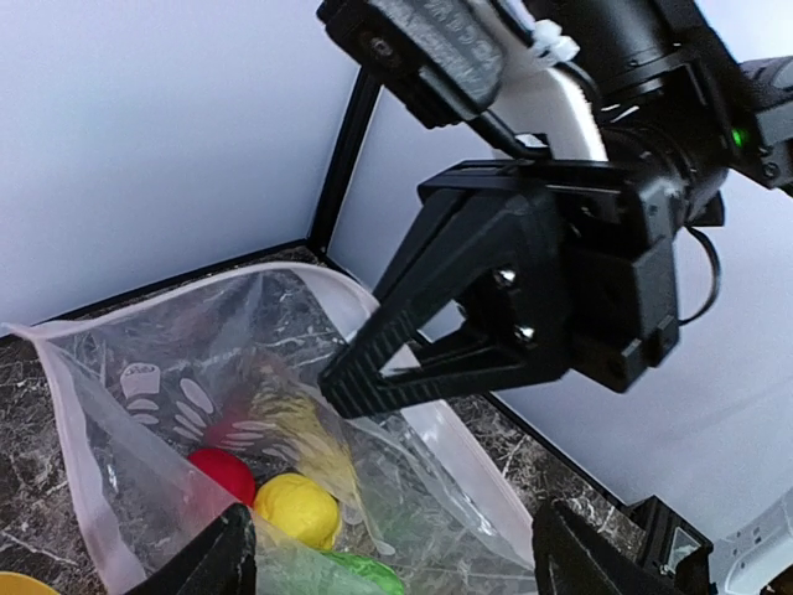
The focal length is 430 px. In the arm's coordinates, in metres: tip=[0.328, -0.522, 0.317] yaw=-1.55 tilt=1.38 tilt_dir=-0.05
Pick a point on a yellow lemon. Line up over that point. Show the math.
Yellow lemon: at (293, 502)
Spot straight below the gripper: below the image
Gap right in the image ≈ -0.007 m
Gap up in the image ≈ 0.105 m
Image right, in the arm's axes = (cos(yaw), sin(yaw)) = (cos(-1.55), sin(-1.55)) = (0.021, -1.000)
Image up, in the arm's axes = (-sin(yaw), cos(yaw)) = (1.000, 0.021)
Move = gap right × image right + gap up × image up = -0.007 × (0.021, -1.000) + 0.105 × (1.000, 0.021) = (0.105, 0.009) m
Goal = tip + move = (0.328, -0.522) + (0.105, 0.009) = (0.433, -0.513) m
Length of the move = √(0.105² + 0.009²) = 0.105 m
Lined up to begin with (within 0.02 m)? 0.105 ≥ 0.02, so no
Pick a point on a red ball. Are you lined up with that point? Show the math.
Red ball: at (221, 465)
Spot straight below the gripper: below the image
Gap right in the image ≈ -0.067 m
Gap up in the image ≈ 0.122 m
Image right, in the arm's axes = (cos(yaw), sin(yaw)) = (cos(-1.55), sin(-1.55)) = (0.021, -1.000)
Image up, in the arm's axes = (-sin(yaw), cos(yaw)) = (1.000, 0.021)
Move = gap right × image right + gap up × image up = -0.067 × (0.021, -1.000) + 0.122 × (1.000, 0.021) = (0.121, 0.070) m
Goal = tip + move = (0.328, -0.522) + (0.121, 0.070) = (0.449, -0.452) m
Length of the move = √(0.121² + 0.070²) = 0.140 m
Lined up (within 0.02 m)? 0.140 ≥ 0.02, so no
